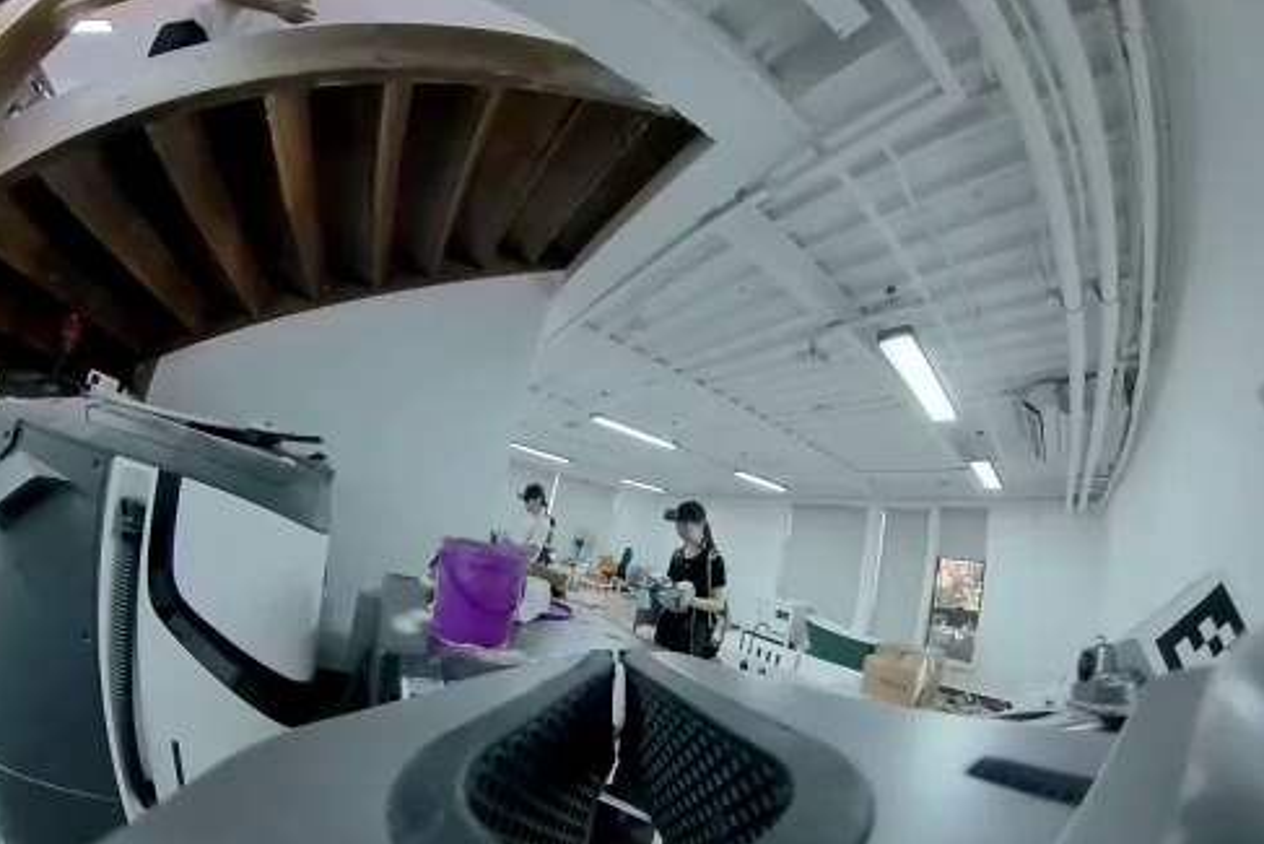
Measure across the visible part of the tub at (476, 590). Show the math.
Actual size ≈ 15.1 cm
Edges: (435, 591), (523, 596)
Apparent size = √((523 - 435)² + (596 - 591)²) = 88 px
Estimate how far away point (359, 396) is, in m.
1.63
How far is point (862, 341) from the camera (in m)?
2.04
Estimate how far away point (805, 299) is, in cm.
185.9
